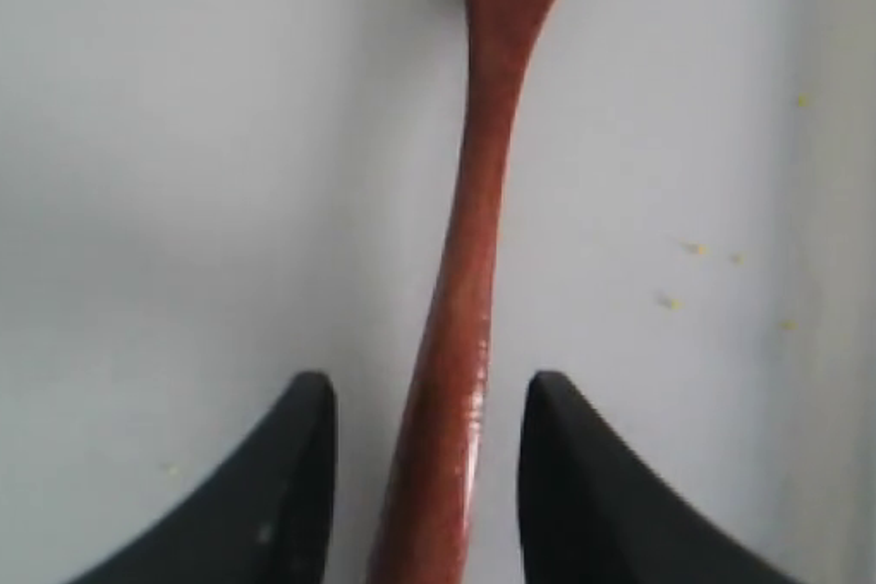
- L/R offset from the jaws to the tray at pixel (150, 90): 5 cm left
- forward reach from the jaw tips to the tray at pixel (150, 90): 4 cm
- measured fingertip distance to the spoon at pixel (478, 225): 3 cm
- gripper line to the tray at pixel (150, 90), vertical (wrist cam): 4 cm up
